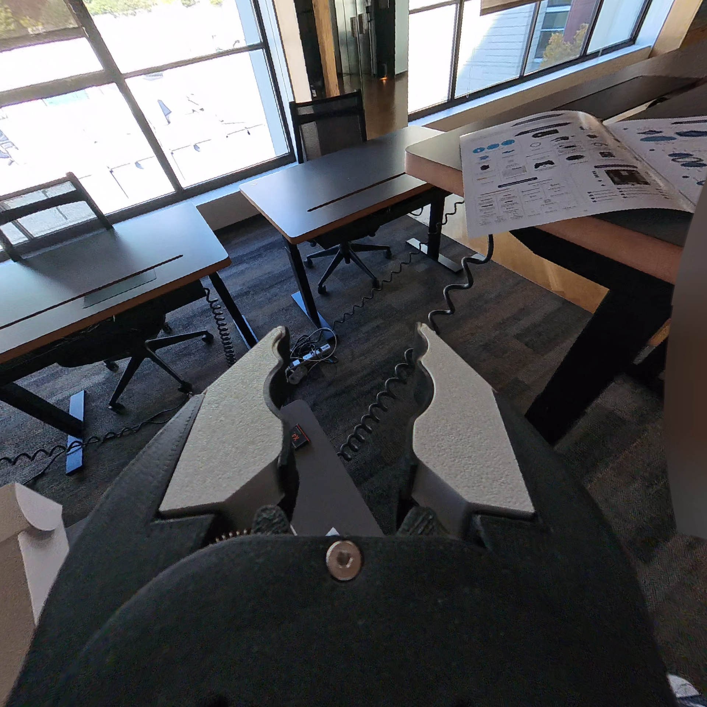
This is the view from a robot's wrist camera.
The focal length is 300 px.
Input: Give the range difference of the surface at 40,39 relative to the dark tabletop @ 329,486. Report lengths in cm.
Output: Approx. 132.3 cm
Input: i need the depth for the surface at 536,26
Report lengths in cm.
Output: Approx. 360.2 cm
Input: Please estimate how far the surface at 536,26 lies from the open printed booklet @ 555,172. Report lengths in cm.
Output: Approx. 537.6 cm
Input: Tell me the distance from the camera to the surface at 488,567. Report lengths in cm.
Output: Approx. 4.9 cm
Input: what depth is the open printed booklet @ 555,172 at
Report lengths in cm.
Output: Approx. 33.1 cm
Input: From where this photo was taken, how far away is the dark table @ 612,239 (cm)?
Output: Approx. 28.6 cm
